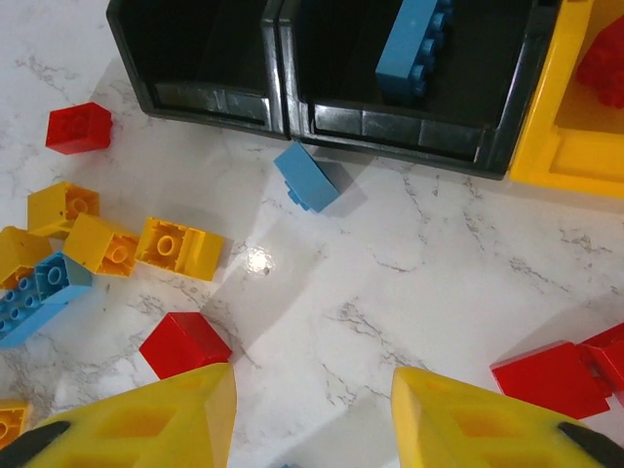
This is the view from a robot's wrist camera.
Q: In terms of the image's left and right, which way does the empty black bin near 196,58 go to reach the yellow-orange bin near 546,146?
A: right
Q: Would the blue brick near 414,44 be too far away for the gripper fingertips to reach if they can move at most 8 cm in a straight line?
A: Yes.
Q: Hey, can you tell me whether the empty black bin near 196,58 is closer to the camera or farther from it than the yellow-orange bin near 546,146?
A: farther
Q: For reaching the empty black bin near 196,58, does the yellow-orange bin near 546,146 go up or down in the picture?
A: up
